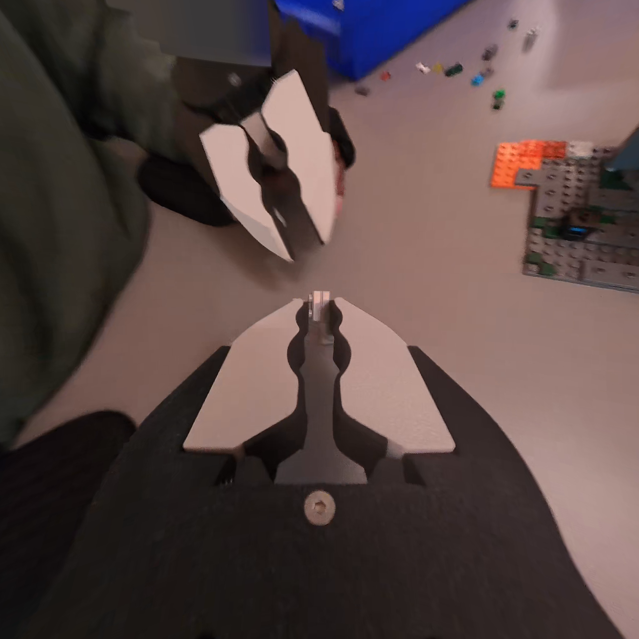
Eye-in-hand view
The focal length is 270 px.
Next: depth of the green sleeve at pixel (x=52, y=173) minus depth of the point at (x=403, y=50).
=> -10.1 cm.
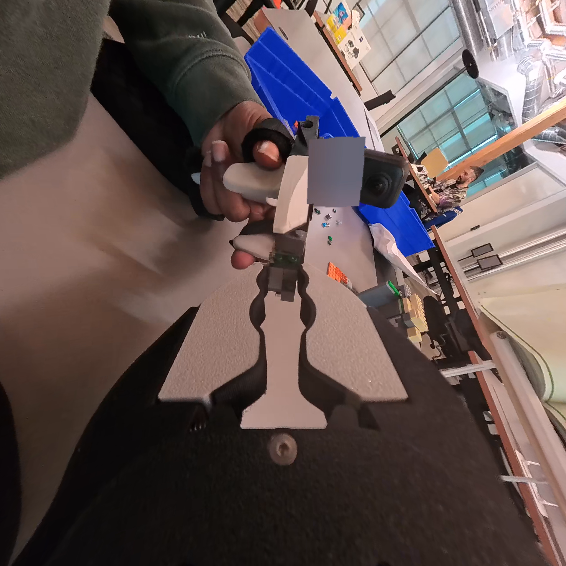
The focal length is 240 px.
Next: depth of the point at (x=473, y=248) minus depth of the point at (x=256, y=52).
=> 414.2 cm.
